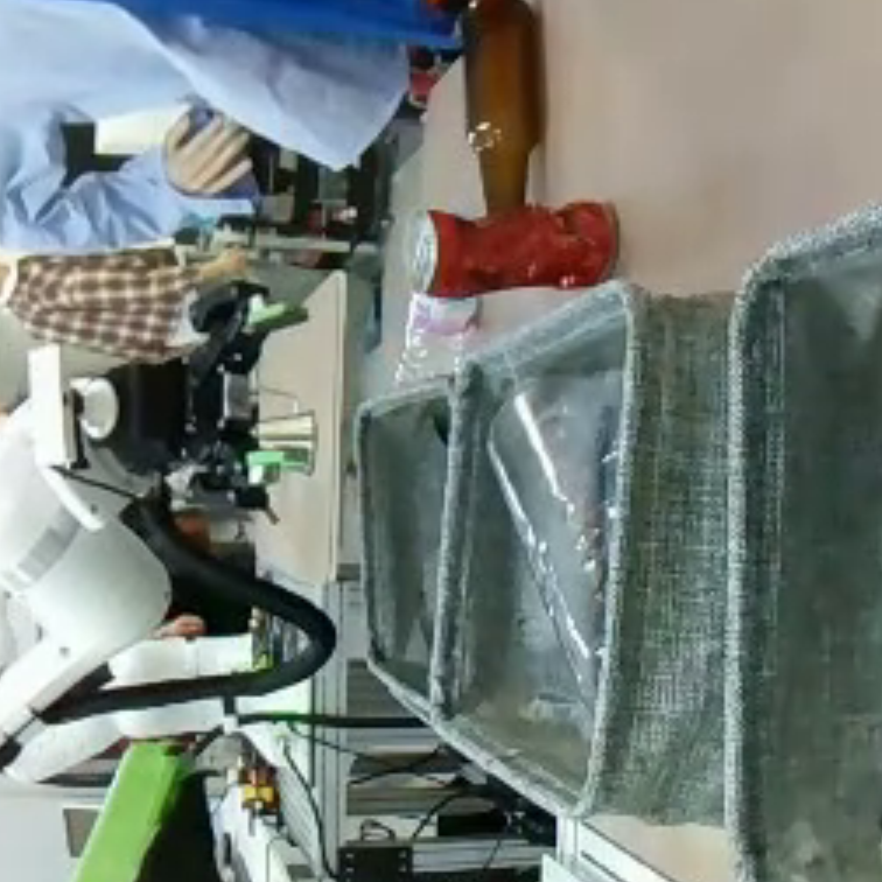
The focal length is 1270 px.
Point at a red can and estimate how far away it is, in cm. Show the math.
Location: (530, 246)
Opposite edges: (413, 255), (616, 245)
Size in pixels = √((616 − 413)² + (255 − 245)²) = 203 px
True size ≈ 12.2 cm
Distance from the camera = focal length × true size ÷ size in pixels = 1270 × 12.2 ÷ 203 = 76.3 cm
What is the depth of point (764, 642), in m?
0.415
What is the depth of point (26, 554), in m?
0.849
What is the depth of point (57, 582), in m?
0.862
